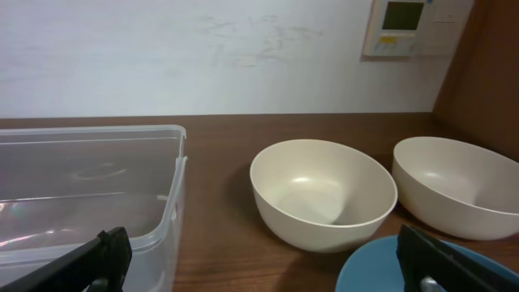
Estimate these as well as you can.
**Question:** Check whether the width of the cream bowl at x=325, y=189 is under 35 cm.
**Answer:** Yep.

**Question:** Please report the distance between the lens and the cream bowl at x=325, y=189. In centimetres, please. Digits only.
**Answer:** 38.5

